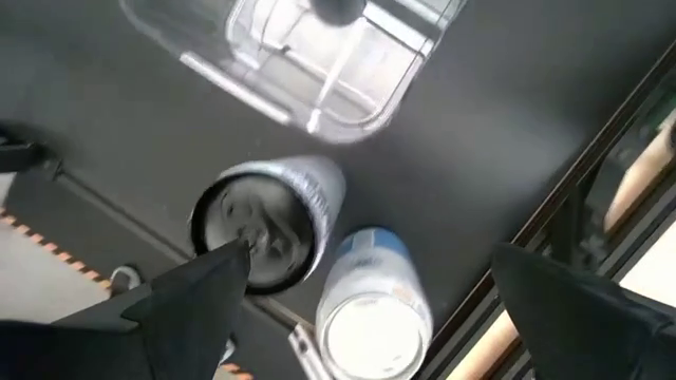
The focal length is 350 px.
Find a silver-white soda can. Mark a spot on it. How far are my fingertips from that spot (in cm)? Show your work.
Where the fingertips would meet: at (372, 250), depth ≈ 10.9 cm
Silver-white soda can: at (374, 315), depth ≈ 18.0 cm
Forward = object depth - fingertip depth = 18.0 - 10.9 = 7.1 cm
Right of the fingertips ≈ 0.8 cm
Down from the fingertips ≈ 4.6 cm
Total distance = √(forward² + right² + down²) = √(7.1² + 0.8² + 4.6²) = 8.5 cm
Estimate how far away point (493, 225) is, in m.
0.292
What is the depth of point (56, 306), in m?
0.348
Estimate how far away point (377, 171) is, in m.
0.294
